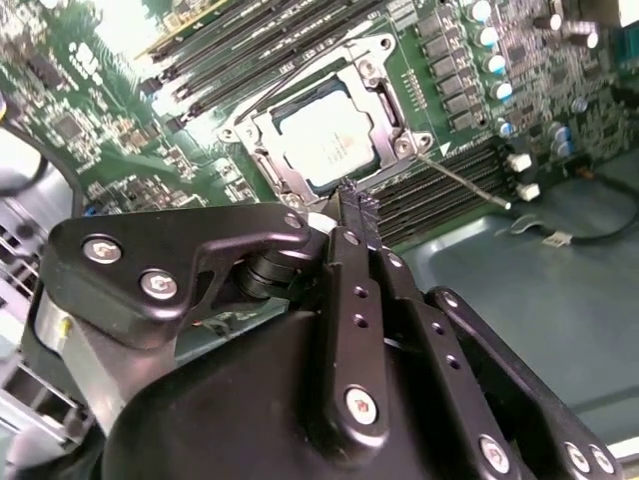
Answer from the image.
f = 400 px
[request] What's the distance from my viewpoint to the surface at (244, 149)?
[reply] 0.221 m
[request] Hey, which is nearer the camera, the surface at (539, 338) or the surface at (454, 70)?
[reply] the surface at (539, 338)
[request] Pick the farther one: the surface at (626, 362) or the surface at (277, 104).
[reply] the surface at (277, 104)
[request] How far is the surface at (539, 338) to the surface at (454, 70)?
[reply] 0.134 m
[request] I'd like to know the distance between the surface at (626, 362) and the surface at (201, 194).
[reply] 0.217 m
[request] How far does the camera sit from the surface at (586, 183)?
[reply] 0.224 m
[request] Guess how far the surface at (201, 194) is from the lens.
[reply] 0.235 m
